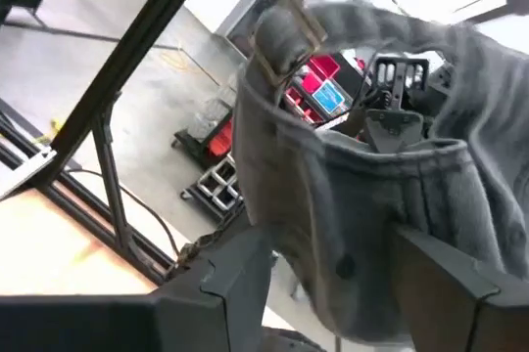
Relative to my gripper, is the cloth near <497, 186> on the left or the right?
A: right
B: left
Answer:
A
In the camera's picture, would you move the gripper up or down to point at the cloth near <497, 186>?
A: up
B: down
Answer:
A
